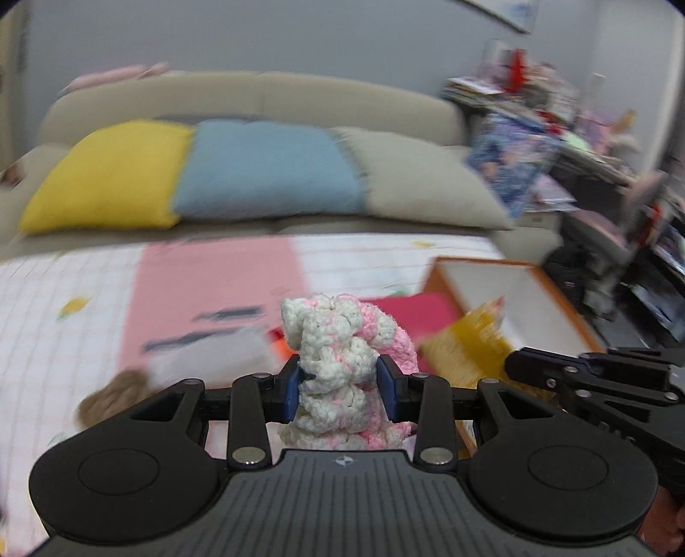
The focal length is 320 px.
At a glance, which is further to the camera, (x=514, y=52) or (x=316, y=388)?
(x=514, y=52)

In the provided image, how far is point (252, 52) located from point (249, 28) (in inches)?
4.61

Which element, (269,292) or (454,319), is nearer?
(454,319)

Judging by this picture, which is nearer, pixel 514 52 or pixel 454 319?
pixel 454 319

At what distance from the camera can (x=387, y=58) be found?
3.985 ft

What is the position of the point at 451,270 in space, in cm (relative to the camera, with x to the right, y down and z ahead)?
(15.5, -2.4, 44.6)

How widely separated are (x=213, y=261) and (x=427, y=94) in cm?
144.2

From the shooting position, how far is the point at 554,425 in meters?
0.061

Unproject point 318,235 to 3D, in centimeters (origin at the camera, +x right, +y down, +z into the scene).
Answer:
(-5.3, -10.5, 63.8)

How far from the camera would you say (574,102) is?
1330mm

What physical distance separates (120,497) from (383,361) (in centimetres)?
11.0

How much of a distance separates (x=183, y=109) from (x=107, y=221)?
721 millimetres

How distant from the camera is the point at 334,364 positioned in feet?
0.410

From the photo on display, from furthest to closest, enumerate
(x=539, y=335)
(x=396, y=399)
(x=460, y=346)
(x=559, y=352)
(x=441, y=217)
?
(x=441, y=217) → (x=539, y=335) → (x=559, y=352) → (x=460, y=346) → (x=396, y=399)

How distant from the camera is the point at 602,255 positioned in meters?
1.204

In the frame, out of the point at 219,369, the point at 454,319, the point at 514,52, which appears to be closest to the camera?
the point at 219,369

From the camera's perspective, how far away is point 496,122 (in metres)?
0.930

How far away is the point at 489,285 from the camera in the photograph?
1.613 feet

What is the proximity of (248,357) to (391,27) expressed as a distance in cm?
153.8

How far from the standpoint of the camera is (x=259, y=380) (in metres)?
0.102

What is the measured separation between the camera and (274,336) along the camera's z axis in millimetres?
371

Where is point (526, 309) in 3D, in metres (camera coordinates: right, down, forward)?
(0.321, 0.039, 0.496)

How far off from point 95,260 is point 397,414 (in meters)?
0.605
